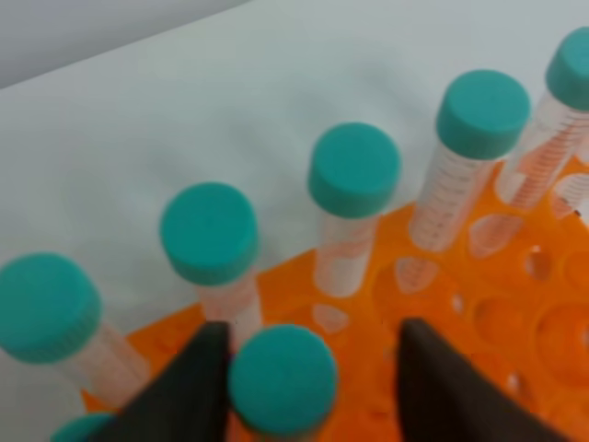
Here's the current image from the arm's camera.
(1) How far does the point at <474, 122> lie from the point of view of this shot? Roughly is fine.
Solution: ~16cm
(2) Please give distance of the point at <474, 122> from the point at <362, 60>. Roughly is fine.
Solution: ~26cm
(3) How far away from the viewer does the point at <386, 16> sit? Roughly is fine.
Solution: ~43cm
